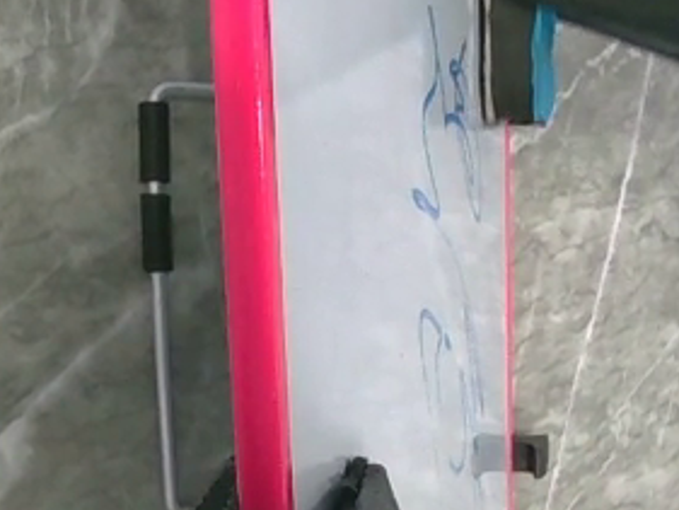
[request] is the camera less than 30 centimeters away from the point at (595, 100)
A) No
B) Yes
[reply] A) No
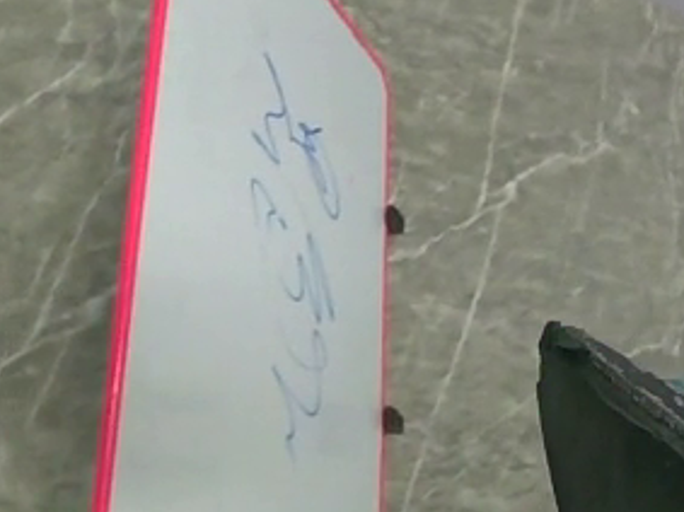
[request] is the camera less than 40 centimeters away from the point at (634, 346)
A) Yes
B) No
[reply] B) No
